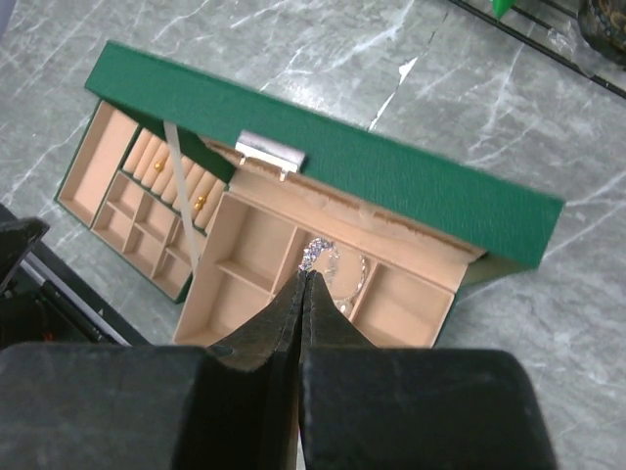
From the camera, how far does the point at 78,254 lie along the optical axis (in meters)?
0.497

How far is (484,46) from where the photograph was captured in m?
0.342

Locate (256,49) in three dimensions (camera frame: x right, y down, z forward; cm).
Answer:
(-6.8, -19.5, 40.7)

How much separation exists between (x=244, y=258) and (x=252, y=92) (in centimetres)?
27.0

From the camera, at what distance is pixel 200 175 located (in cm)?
41.4

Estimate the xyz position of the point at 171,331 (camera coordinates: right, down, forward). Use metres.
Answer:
(-0.179, 0.118, 0.460)

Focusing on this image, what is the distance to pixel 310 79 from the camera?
39.1 centimetres

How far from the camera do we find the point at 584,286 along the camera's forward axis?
329mm

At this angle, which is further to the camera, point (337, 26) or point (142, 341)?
point (142, 341)

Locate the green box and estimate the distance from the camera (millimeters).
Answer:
(323, 162), 162 millimeters

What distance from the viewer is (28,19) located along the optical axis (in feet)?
1.644

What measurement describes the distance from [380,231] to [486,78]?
176 millimetres

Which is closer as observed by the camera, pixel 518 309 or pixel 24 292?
pixel 518 309

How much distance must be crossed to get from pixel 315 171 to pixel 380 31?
0.894 feet

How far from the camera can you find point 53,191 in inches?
19.89

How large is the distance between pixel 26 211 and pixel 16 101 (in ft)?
0.493

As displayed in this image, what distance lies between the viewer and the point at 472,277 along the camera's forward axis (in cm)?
27.1

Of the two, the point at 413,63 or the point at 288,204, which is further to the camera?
the point at 413,63
